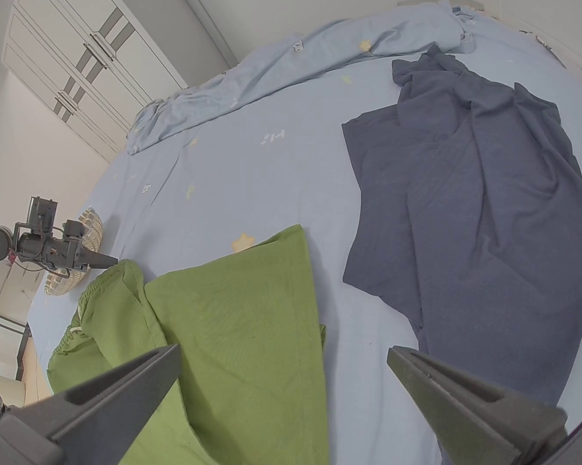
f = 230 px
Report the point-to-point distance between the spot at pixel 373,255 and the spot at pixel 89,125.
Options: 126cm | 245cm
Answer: 245cm
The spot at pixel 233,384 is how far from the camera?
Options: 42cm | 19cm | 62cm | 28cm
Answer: 19cm
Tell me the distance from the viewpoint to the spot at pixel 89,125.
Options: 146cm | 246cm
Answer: 146cm
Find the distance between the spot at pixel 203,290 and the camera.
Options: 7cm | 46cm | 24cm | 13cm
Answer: 24cm
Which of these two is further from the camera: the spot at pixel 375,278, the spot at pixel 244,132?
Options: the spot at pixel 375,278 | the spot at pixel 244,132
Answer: the spot at pixel 244,132
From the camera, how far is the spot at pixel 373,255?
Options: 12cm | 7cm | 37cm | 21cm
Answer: 21cm
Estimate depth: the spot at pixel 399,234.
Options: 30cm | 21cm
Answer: 21cm
